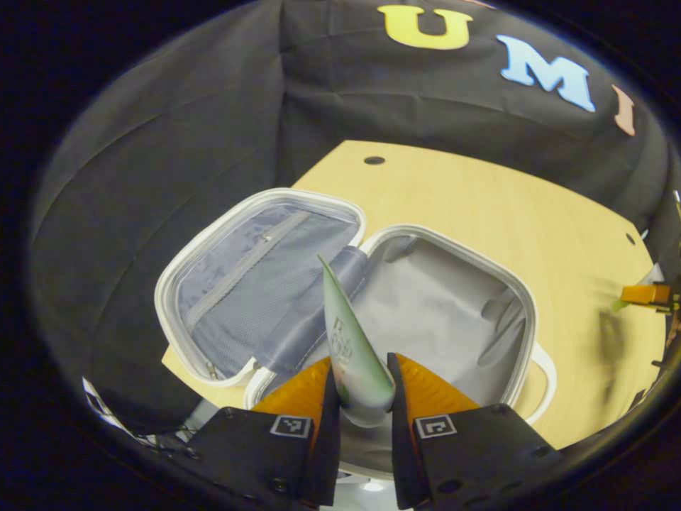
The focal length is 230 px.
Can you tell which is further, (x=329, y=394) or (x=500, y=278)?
(x=500, y=278)

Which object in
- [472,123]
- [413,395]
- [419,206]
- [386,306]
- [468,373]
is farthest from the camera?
[472,123]

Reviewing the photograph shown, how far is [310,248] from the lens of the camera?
13.14 inches

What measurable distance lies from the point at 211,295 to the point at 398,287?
0.28 m

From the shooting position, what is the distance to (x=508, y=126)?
55.2 cm

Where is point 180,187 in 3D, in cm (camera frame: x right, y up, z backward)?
(-61.1, 28.4, -66.0)

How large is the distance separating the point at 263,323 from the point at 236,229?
20.2 cm

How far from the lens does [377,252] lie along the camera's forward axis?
312 millimetres

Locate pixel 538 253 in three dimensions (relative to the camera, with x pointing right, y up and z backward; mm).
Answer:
(398, 6, -330)

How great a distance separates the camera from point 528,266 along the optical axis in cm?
31.6

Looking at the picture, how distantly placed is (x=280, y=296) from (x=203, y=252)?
17.1 centimetres

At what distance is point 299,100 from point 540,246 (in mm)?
1204

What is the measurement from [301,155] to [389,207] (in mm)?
915

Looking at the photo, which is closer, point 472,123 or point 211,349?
point 211,349

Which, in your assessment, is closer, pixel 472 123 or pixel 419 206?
pixel 419 206

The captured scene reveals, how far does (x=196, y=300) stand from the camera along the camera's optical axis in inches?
11.41

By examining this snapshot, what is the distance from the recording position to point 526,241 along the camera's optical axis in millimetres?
355

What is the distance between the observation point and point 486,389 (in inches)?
6.75

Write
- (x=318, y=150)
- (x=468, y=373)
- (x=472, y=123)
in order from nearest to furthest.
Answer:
(x=468, y=373)
(x=472, y=123)
(x=318, y=150)

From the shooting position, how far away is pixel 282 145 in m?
1.09

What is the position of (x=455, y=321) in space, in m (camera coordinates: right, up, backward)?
(0.153, -0.103, -0.266)

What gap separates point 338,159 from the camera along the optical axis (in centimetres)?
65.2

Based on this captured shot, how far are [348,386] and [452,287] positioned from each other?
0.843ft
